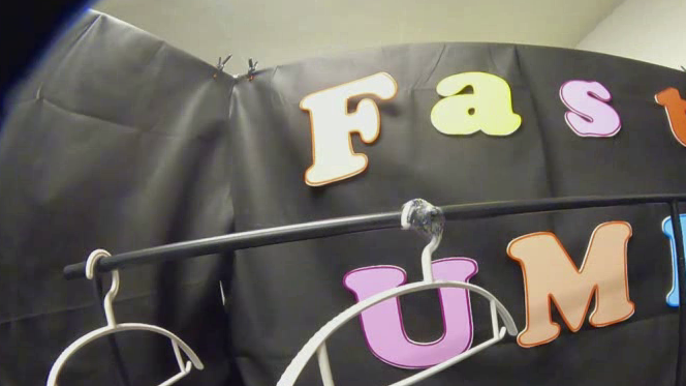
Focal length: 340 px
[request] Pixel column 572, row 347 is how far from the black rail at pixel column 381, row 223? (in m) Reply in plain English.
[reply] 0.663 meters or so.
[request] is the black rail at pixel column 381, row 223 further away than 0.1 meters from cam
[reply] yes
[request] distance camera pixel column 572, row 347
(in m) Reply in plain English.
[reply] The depth is 0.557 meters.
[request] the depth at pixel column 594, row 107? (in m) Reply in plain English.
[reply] 0.704 meters from the camera.
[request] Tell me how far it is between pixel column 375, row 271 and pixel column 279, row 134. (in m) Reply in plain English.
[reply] It comes to 0.493 meters.
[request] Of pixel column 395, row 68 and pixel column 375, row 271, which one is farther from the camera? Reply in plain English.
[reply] Pixel column 395, row 68, it's more distant.
